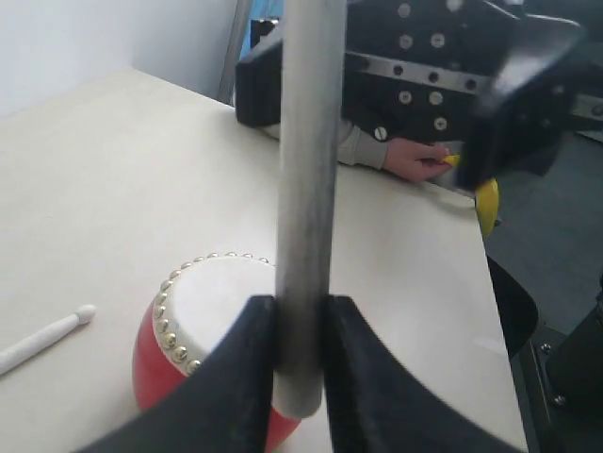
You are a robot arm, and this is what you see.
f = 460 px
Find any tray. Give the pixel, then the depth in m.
No tray in view, so I can't say.
Camera distance of pixel (362,235)?
0.643 m
What's the distance to the red drum from the camera position?
0.306 m
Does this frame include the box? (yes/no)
no
Range to pixel (89,321)?
0.401 m
